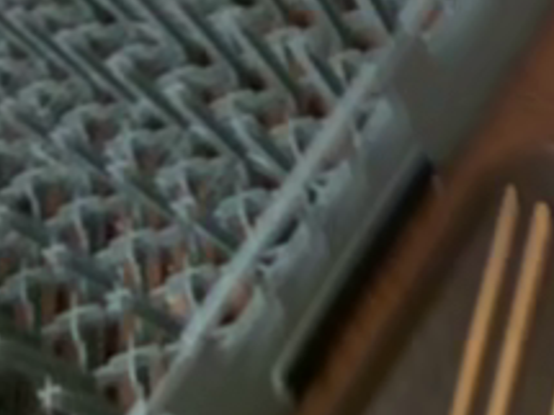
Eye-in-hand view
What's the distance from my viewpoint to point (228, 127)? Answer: 54.6 centimetres
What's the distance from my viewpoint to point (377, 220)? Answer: 46.1 centimetres
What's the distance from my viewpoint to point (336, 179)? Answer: 42.5 centimetres
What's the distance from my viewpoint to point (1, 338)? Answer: 55.3 centimetres
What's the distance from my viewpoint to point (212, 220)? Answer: 52.0 centimetres
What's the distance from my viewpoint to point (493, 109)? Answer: 48.8 centimetres
